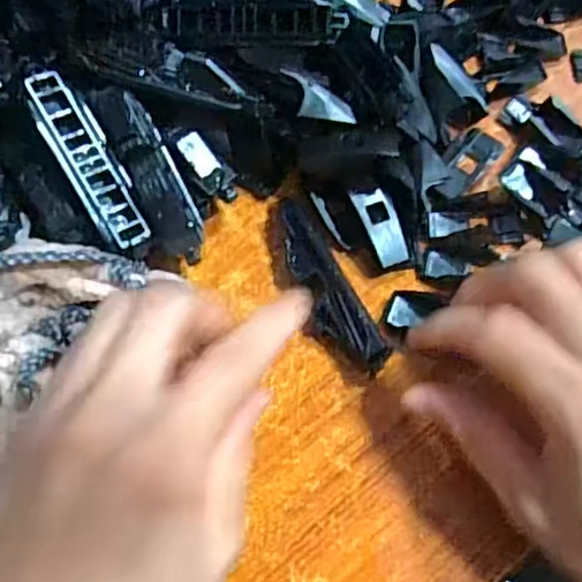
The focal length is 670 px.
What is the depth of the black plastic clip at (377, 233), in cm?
28.1
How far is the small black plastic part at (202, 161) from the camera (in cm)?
28.5
